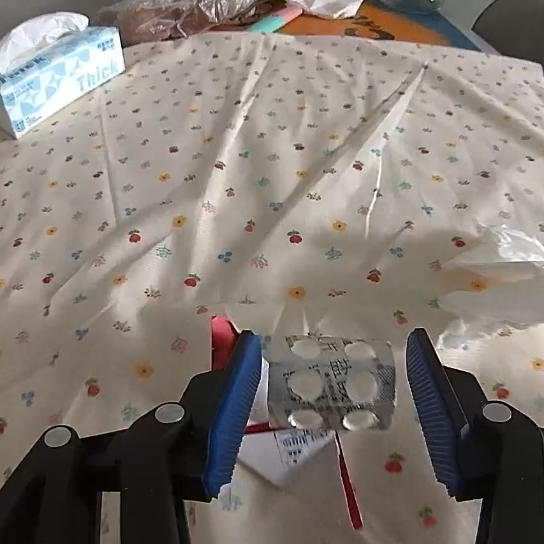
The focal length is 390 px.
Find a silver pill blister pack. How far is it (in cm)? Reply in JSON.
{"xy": [332, 388], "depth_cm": 10.7}
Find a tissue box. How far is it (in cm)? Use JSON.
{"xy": [55, 78], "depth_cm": 26.9}
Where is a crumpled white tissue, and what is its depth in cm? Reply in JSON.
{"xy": [523, 289], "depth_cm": 14.5}
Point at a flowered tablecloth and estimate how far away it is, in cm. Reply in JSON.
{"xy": [179, 190], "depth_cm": 22.0}
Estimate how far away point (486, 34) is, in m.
0.574
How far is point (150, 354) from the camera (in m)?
0.147
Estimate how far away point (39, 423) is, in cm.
11.8
